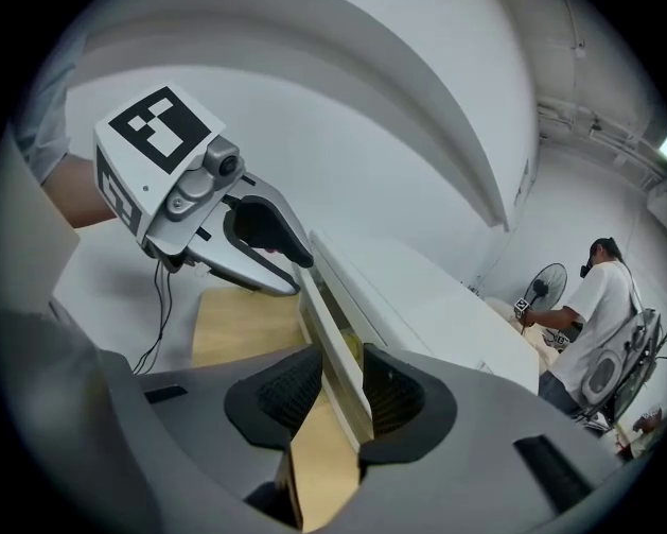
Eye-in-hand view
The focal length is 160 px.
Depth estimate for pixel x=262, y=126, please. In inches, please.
11.2 inches
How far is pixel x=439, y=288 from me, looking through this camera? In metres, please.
0.219 metres
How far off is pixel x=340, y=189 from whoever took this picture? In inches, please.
18.3 inches
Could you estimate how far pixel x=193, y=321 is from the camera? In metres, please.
0.468 metres
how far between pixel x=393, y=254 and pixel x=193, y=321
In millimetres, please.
694 millimetres
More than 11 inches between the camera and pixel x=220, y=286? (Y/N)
Y
